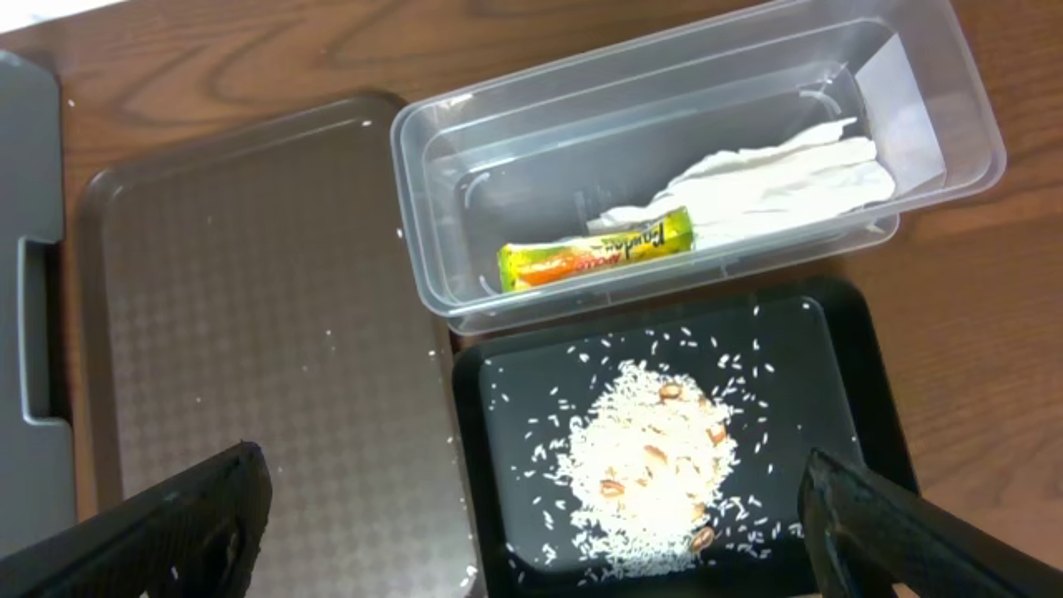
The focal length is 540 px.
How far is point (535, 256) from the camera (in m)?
0.370
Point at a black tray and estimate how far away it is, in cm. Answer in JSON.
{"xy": [847, 417], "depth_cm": 35.7}
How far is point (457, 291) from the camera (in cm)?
36.0
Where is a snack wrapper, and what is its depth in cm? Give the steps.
Location: (598, 258)
Endpoints: (500, 271), (691, 229)
Span in pixels = sqrt((691 - 500)^2 + (271 - 229)^2) = 196 px
Physical span: about 13.2 cm
Distance = focal length * physical span / span in pixels = 540 * 13.2 / 196 = 36.4 cm
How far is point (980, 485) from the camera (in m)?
0.343
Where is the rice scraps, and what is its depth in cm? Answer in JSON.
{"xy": [648, 449], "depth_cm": 36.9}
